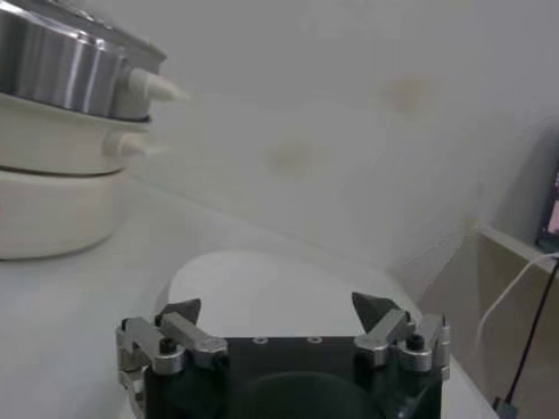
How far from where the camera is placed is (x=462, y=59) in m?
0.68

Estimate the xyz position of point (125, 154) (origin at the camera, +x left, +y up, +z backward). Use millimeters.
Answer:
(149, 54, -358)

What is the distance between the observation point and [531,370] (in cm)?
54.4

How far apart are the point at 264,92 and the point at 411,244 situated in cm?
41.1

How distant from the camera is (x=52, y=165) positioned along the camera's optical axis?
0.32 m

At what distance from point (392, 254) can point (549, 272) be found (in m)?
0.27

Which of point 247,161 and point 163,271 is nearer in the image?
point 163,271

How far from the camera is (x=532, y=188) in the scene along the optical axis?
2.442 ft

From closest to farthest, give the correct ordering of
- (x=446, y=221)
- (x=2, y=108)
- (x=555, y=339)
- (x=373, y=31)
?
(x=2, y=108), (x=555, y=339), (x=373, y=31), (x=446, y=221)

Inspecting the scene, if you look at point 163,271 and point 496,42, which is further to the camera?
point 496,42

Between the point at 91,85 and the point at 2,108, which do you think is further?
the point at 91,85

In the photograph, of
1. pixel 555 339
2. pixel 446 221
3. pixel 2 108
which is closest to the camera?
pixel 2 108

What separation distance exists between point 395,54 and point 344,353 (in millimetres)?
639

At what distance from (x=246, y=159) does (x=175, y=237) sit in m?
0.24

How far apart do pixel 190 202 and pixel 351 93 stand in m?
0.35

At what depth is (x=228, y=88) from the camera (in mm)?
683

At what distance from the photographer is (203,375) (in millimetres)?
139

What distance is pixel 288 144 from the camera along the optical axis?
2.294 ft

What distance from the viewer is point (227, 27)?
66.6 centimetres

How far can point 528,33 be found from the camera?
2.214 ft

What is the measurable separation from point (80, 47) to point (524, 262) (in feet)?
2.18

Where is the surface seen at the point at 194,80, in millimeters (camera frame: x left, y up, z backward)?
(156, 235, -679)

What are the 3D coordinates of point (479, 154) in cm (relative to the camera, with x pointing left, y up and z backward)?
(-37.6, 10.4, -72.3)
